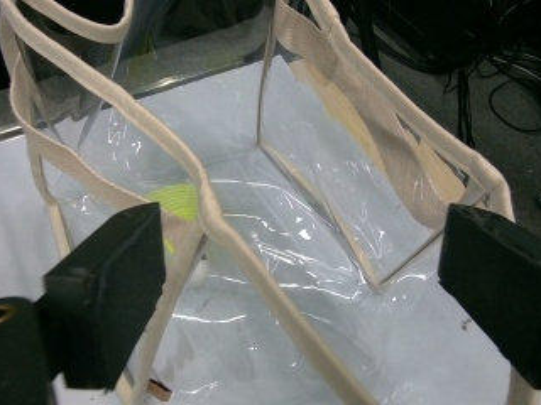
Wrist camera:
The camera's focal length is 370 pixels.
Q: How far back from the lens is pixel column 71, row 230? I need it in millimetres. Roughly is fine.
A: 334
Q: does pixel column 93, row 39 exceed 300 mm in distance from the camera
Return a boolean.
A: false
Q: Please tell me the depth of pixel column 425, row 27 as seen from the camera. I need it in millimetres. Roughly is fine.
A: 1478
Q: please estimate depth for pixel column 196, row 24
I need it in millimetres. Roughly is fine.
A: 283
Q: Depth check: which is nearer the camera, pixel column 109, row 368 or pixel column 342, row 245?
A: pixel column 109, row 368
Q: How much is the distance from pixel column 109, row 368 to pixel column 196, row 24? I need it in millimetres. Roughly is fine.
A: 275
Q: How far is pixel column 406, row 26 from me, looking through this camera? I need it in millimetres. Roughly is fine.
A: 1507
